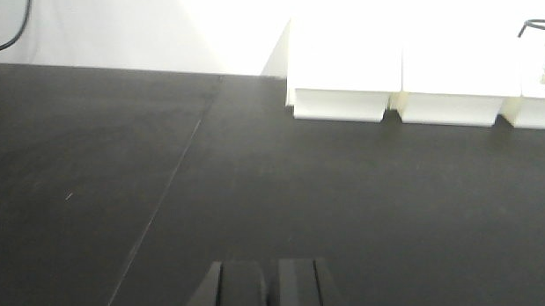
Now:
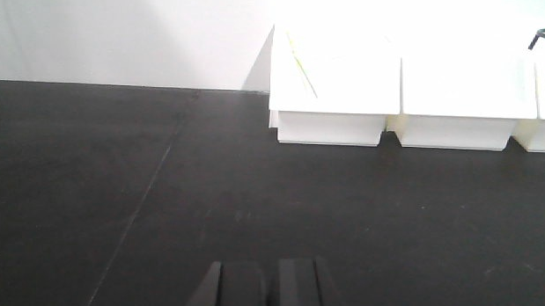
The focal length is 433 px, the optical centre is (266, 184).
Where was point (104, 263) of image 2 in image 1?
[154, 201]
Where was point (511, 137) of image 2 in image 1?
[500, 115]
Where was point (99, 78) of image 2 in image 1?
[135, 64]
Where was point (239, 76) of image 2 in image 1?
[258, 64]
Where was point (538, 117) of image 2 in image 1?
[521, 95]
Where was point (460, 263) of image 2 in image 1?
[444, 207]
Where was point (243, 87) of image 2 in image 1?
[262, 73]
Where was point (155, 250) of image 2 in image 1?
[194, 193]
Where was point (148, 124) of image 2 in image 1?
[180, 102]
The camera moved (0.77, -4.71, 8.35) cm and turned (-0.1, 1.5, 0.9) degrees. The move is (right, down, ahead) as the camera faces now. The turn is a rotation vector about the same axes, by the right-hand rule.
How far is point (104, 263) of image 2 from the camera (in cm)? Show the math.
Match in image 1: (154, 201)
Lens distortion: small
Without the rotation = (154, 201) rotated by (0.1, -1.5, -0.9) degrees = (142, 202)
Shift in y = 202 - 263 = -61 px
Pixels from centre = 202 - 184 = 18 px
Depth = (focal length * move down - pixels from centre * move ahead) / shift = (433 * (-4.71) - 18 * 8.35) / (-61) = (-2039.43 - 150.3) / (-61) = -2189.73 / (-61) = 35.9 cm
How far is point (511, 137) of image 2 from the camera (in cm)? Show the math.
Match in image 1: (500, 115)
Lens distortion: small
Without the rotation = (500, 115) rotated by (0.1, -1.5, -0.9) degrees = (485, 112)
Shift in x = 485 - 511 = -26 px
Pixels from centre = 485 - 266 = 219 px
Depth = (focal length * move right - pixels from centre * move ahead) / shift = (433 * 0.77 - 219 * 8.35) / (-26) = (333.41 - 1828.65) / (-26) = -1495.24 / (-26) = 57.5 cm
